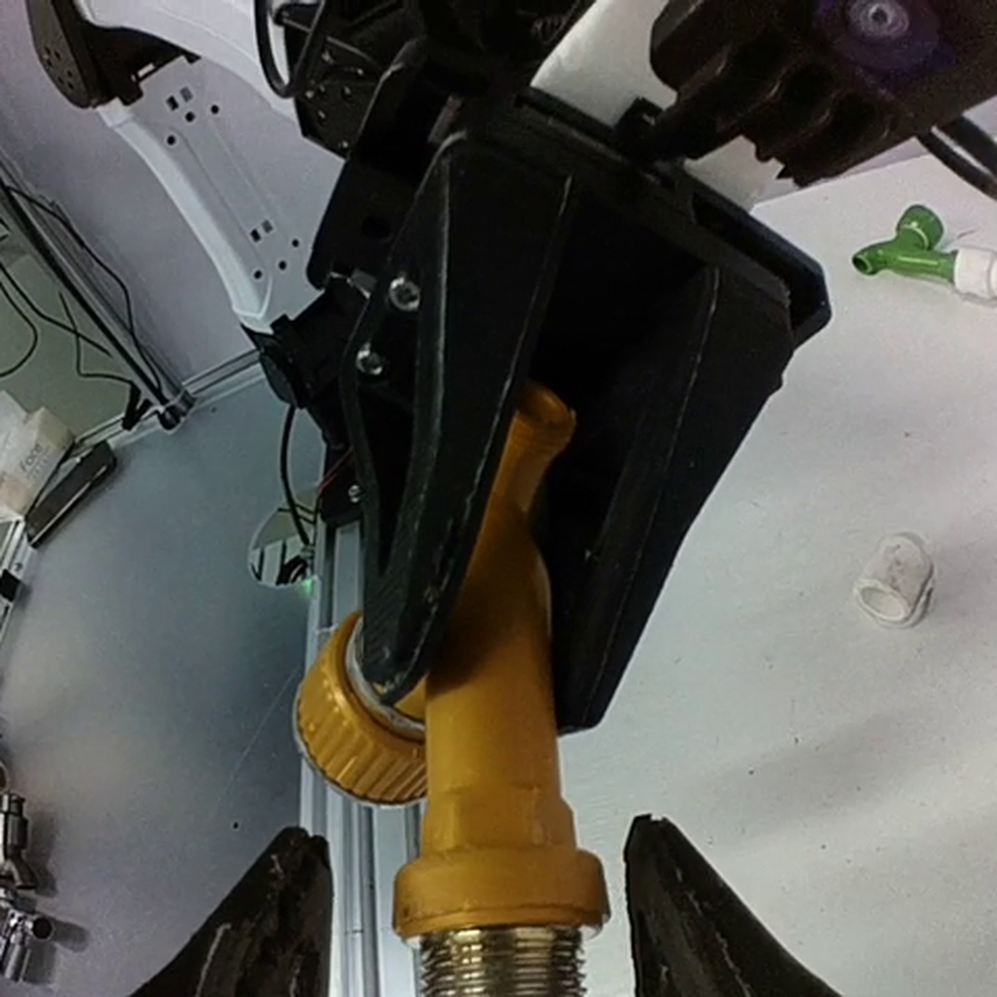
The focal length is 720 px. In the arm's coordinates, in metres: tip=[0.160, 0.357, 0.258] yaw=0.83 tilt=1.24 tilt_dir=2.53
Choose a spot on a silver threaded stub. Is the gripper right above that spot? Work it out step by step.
Silver threaded stub: at (476, 960)
Going straight down, the gripper lands at: (488, 857)
Offset right in the image ≈ 0.006 m
Offset up in the image ≈ -0.018 m
Image right, in the arm's axes = (cos(yaw), sin(yaw)) = (cos(0.83), sin(0.83)) = (0.675, 0.738)
Image up, in the arm's axes = (-sin(yaw), cos(yaw)) = (-0.738, 0.675)
Move = offset right · image right + offset up · image up = 0.006 · (0.675, 0.738) + (-0.018) · (-0.738, 0.675) = (0.017, -0.008) m
Target = tip + move = (0.160, 0.357) + (0.017, -0.008) = (0.177, 0.349) m
Distance to move = √(0.017² + (-0.008)²) = 0.019 m
Lined up (within 0.02 m)? 0.019 < 0.02, so yes
